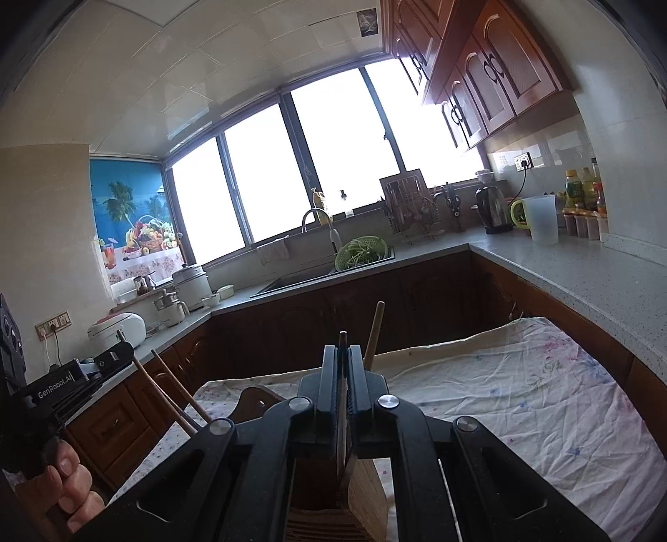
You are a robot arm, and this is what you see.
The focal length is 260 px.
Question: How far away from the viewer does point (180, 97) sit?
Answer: 1.19 m

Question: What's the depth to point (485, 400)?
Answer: 0.29 m

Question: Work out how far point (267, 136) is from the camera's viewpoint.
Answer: 1.79 m

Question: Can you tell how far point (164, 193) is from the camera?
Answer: 1.93 m

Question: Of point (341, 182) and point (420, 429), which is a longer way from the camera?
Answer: Point (341, 182)

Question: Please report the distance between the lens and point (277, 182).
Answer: 1.89 m

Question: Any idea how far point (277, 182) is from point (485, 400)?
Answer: 2.00 m

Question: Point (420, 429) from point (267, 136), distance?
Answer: 2.23 m

